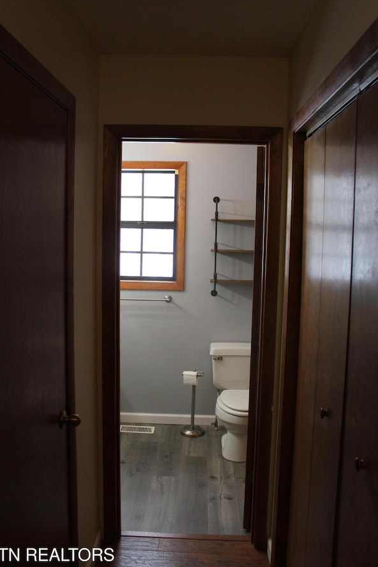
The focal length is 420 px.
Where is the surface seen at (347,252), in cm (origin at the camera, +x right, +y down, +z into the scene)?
(47, -9, 125)

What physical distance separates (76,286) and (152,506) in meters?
1.58

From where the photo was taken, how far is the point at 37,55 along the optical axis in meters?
1.26

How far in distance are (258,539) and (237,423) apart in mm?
901

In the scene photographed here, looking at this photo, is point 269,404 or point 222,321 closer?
point 269,404

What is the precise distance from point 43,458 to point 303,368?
1.03 metres

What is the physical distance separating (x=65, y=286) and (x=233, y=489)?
197cm

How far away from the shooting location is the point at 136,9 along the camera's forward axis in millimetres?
1571

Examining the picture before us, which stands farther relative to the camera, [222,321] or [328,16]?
[222,321]

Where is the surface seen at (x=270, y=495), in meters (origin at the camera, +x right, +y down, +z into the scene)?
(0.41, 1.07, 2.13)

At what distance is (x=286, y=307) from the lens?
6.13ft

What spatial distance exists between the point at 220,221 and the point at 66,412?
2.25 metres

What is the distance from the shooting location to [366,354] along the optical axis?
3.62 ft

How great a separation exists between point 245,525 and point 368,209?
6.41ft

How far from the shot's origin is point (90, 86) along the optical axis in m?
1.83

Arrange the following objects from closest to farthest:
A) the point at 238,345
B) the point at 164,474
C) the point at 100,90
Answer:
the point at 100,90, the point at 164,474, the point at 238,345

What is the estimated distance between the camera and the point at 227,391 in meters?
3.31

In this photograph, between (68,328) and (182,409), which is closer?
(68,328)

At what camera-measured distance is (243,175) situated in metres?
3.43

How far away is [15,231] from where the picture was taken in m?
1.10

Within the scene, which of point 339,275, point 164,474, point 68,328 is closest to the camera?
point 339,275

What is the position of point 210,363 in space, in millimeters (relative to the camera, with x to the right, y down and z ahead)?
(184, 674, 3558)

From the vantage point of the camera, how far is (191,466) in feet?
9.93
